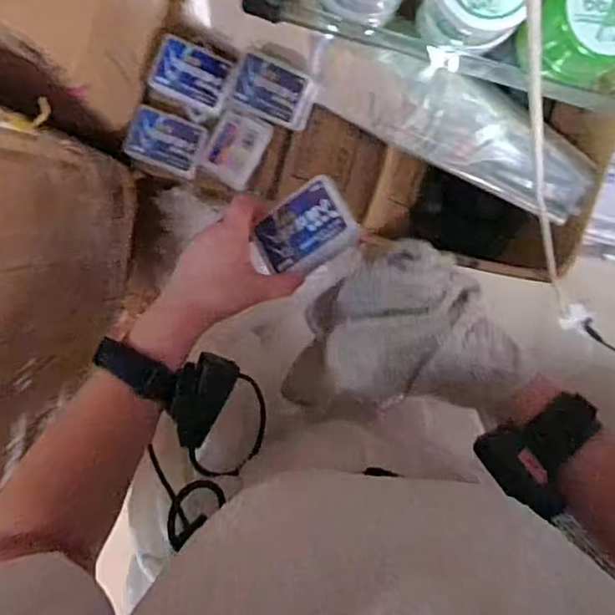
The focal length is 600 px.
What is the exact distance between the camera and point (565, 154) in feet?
2.523

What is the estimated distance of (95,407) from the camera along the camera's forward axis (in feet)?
1.366

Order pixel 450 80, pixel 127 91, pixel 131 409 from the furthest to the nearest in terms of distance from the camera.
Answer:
pixel 450 80 → pixel 127 91 → pixel 131 409

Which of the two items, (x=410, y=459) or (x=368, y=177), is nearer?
(x=410, y=459)

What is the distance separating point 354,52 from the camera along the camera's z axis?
0.737 meters

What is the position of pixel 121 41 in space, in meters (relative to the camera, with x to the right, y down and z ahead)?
(-0.185, -0.265, 0.597)

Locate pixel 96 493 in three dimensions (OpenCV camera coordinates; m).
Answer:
(-0.141, 0.125, 0.401)

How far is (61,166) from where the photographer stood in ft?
1.674

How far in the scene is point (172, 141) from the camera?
715 mm

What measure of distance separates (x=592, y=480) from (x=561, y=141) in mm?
499

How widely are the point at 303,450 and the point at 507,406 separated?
0.534 ft

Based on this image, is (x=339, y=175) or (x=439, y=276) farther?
(x=339, y=175)

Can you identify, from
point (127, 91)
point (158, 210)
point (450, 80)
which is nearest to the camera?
point (127, 91)

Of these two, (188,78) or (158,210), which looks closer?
(188,78)

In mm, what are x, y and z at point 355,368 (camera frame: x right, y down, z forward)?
(42, 53, 526)

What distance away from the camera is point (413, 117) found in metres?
0.759

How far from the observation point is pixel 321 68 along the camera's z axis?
75.2 centimetres

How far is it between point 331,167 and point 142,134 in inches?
9.46

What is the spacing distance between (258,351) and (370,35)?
18.25 inches

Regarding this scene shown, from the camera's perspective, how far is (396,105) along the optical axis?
2.482 ft

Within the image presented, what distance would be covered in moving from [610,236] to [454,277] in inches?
33.79

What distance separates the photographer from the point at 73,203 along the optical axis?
54.4 cm
